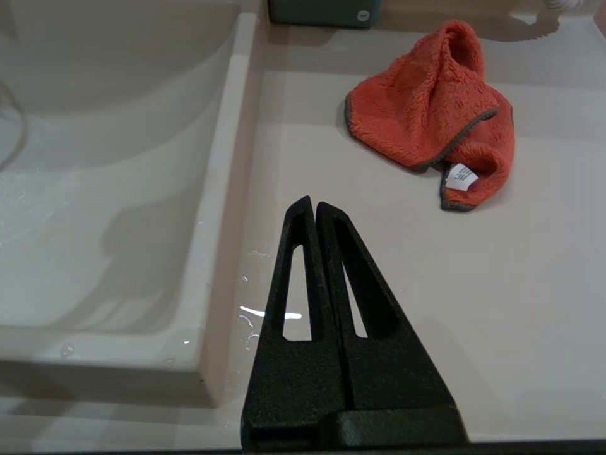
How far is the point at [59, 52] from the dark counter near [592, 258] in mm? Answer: This photo doesn't show any dark counter.
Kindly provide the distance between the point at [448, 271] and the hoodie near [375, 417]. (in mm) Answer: I can't find the hoodie in this picture.
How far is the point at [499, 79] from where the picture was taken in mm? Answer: 372 millimeters or so.
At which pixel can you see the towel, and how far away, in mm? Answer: [432, 114], 297 millimeters
